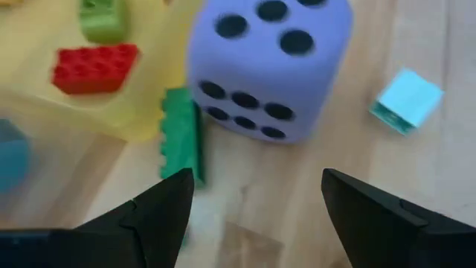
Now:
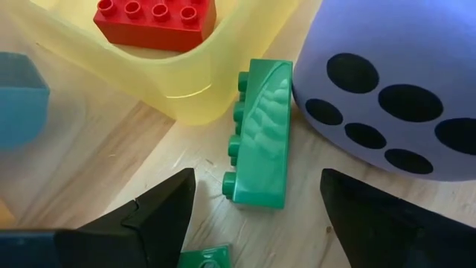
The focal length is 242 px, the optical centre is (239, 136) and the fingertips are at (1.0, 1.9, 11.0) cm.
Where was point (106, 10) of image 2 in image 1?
[60, 74]
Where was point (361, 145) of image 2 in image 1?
[248, 129]
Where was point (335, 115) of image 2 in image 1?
[223, 114]
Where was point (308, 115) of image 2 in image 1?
[212, 116]
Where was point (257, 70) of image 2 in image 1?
[172, 96]
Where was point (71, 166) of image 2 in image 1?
[55, 191]
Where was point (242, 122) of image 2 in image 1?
[168, 132]
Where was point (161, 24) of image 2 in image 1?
[103, 76]
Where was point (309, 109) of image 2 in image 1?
[210, 113]
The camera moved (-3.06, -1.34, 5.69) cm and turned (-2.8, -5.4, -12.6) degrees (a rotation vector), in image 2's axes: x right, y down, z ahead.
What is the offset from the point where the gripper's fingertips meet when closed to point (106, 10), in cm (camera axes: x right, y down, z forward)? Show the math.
Same point in image 1: (60, 74)
Lens distortion: small, but the shift is too small to rely on once the turn is undone
Depth ≈ 13.3 cm
Right of the camera = (x - centre x) · depth / focal length = (106 - 239) · 13.3 / 242 = -7.3 cm
Down from the camera = (y - centre y) · depth / focal length = (10 - 136) · 13.3 / 242 = -6.9 cm
From the fingertips = (right, down, depth) - fingertips = (-7.3, -6.9, 13.3) - (1.0, 1.9, 11.0) = (-8.3, -8.8, 2.3) cm
If I closed now, would that point be between the fingertips? no
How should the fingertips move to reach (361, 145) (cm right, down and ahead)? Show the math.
Same point in image 1: (248, 129)
Lens distortion: small
With the camera's turn undone = (248, 129) rotated by (2.8, 5.4, 12.6) degrees = (273, 122)
Disparity in x = 273 - 361 = -88 px
Pixels from centre = 273 - 239 = 34 px
Depth = (focal length · move right - pixels from centre · move ahead) / disparity = (242 · (-3.06) - 34 · 5.69) / (-88) = (-740.52 - 193.46) / (-88) = -933.98 / (-88) = 10.6 cm
Right of the camera = (x - centre x) · depth / focal length = (361 - 239) · 10.6 / 242 = 5.3 cm
Down from the camera = (y - centre y) · depth / focal length = (145 - 136) · 10.6 / 242 = 0.4 cm
From the fingertips = (right, down, depth) - fingertips = (5.3, 0.4, 10.6) - (1.0, 1.9, 11.0) = (4.3, -1.5, -0.4) cm
If I closed now, would that point be between the fingertips? maybe
